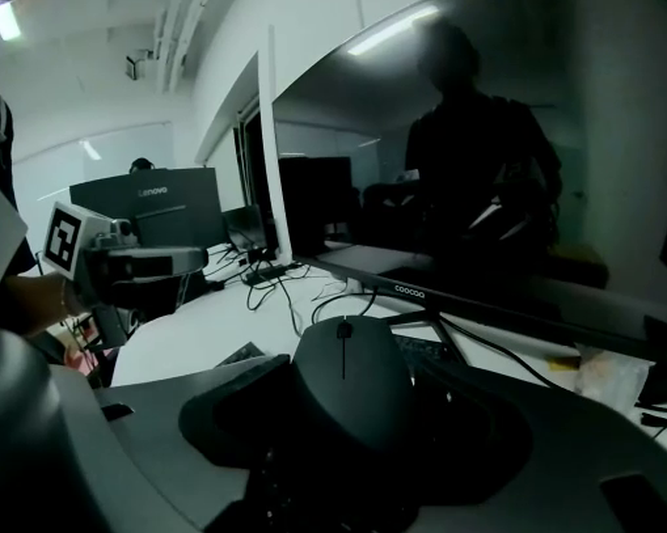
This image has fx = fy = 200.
What's the distance from my viewpoint to pixel (336, 295)? Report lengths in centimetres.
about 50.0 centimeters
What's the z-distance of the dark mouse from the camera? Report lengths in centimetres.
about 8.2 centimeters
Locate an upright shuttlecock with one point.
no upright shuttlecock in view
